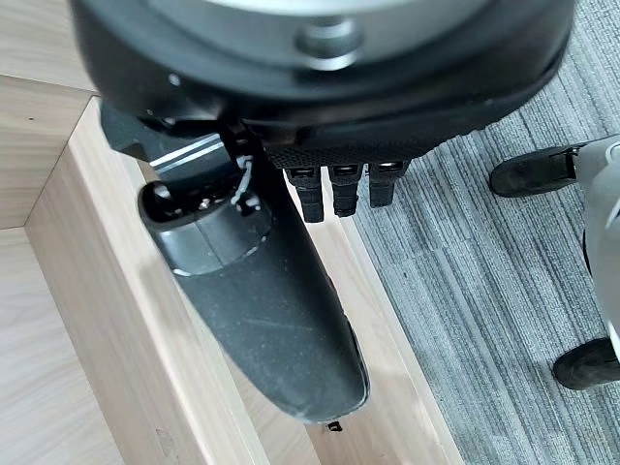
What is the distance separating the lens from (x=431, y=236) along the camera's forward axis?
61.2 cm

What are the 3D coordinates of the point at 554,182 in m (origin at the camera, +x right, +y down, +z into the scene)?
(0.405, -0.097, 0.479)

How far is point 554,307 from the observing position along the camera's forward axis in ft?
1.773

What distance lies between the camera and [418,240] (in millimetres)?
625

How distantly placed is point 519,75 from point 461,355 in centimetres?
69.6

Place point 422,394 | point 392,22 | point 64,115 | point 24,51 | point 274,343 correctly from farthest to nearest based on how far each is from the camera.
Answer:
point 422,394
point 64,115
point 24,51
point 274,343
point 392,22

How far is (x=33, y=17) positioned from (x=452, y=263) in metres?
0.667

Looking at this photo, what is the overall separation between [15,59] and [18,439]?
1.500 feet

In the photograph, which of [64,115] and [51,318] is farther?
[51,318]

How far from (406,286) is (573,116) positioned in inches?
16.28

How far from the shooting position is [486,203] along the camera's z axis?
560mm

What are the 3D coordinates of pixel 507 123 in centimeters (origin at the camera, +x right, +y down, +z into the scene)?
(35.5, -21.1, 52.2)

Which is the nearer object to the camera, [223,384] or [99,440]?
[223,384]

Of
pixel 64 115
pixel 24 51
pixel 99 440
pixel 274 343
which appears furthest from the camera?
pixel 99 440

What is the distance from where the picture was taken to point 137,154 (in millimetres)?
57

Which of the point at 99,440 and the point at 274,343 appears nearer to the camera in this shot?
the point at 274,343

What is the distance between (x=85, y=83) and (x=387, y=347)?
2.069 ft

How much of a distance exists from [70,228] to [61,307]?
15.7 centimetres

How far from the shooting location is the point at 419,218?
61.6 cm

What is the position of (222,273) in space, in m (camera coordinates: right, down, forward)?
(-0.017, 0.006, 0.058)

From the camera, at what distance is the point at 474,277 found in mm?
591

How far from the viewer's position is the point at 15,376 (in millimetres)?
390

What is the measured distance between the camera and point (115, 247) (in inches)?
12.36
